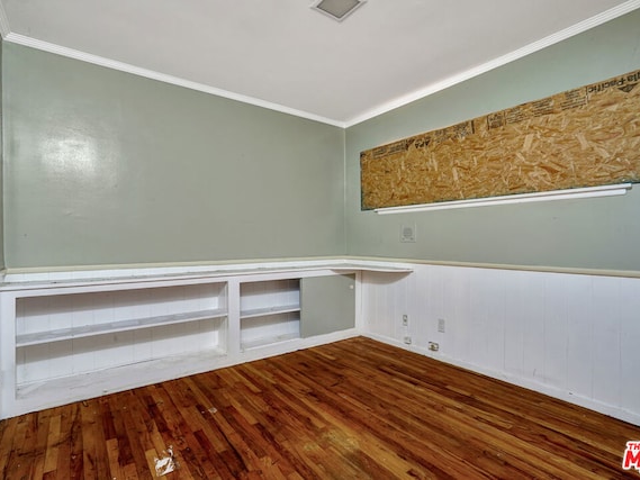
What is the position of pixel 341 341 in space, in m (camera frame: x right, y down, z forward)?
(0.25, 1.19, 3.91)

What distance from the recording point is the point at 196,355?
10.2 feet

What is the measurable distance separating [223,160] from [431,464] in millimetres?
3039

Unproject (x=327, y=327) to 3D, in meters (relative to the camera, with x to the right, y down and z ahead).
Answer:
(0.09, 1.01, 3.83)

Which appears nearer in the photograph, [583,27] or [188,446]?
[188,446]

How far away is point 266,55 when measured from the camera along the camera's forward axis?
276 centimetres

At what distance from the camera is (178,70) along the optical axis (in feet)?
9.75

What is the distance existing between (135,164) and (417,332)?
314cm

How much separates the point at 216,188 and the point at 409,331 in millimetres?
2505

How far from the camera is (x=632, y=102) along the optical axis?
2.15m

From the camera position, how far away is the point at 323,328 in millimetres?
3786

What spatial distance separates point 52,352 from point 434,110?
3.98 meters

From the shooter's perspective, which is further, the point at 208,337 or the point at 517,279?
the point at 208,337

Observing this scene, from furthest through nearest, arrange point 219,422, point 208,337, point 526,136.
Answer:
point 208,337 → point 526,136 → point 219,422

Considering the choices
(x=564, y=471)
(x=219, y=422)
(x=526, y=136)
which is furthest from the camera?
(x=526, y=136)

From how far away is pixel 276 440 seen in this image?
1.99 m

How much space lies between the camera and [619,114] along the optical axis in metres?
2.20

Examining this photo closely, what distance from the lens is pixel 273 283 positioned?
12.5 ft

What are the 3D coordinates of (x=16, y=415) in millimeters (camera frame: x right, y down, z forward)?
(-2071, 1196, 2253)

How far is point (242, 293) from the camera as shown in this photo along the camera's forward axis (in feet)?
11.8

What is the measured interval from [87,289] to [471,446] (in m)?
2.78

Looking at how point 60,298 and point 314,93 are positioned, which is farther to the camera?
point 314,93

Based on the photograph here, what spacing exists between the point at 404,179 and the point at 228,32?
7.02 ft
